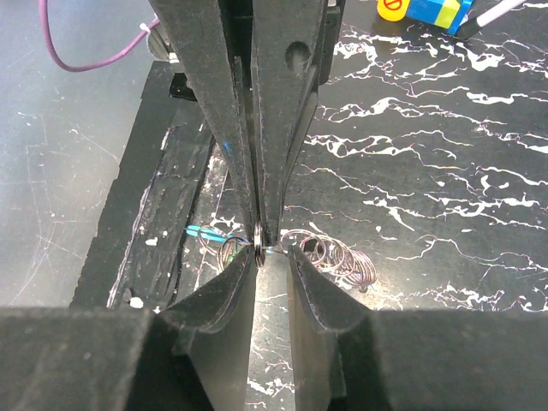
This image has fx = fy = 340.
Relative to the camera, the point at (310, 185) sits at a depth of 16.2in.
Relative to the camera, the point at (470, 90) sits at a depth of 16.2in.
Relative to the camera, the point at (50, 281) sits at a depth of 17.0in.
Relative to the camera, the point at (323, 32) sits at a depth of 4.8in.
